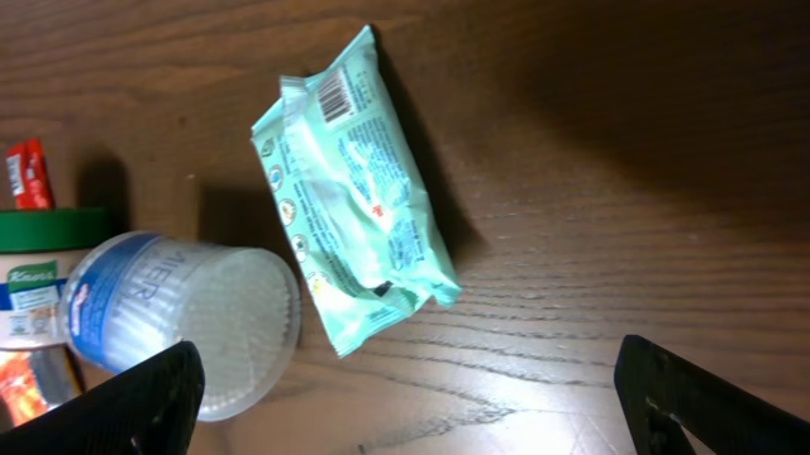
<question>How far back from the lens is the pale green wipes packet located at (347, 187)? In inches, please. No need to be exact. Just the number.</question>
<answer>7</answer>
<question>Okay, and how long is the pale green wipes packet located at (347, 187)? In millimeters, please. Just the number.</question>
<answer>126</answer>
